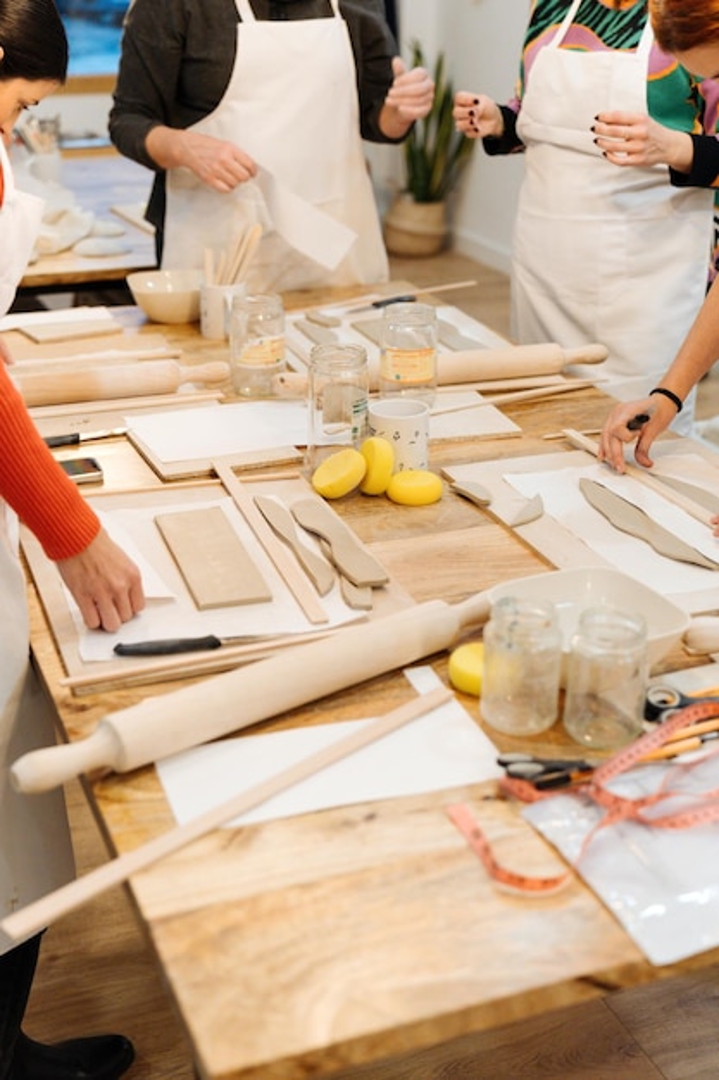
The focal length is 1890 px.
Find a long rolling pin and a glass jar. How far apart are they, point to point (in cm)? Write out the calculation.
Long rolling pin: at (252, 692), depth ≈ 175.6 cm
Glass jar: at (521, 666), depth ≈ 174.5 cm
Difference in the image plane ≈ 25.0 cm
Depth difference = 175.6 - 174.5 = 1.1 cm
Total distance = √(difference in the image plane² + depth difference²) = √(25.0² + 1.1²) = 25.0 cm
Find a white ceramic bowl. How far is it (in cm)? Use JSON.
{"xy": [602, 596], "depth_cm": 193.3}
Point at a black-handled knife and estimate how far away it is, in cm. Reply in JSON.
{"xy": [185, 644], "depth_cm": 187.1}
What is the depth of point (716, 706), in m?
1.762
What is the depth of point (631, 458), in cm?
238.1
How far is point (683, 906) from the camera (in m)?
1.575
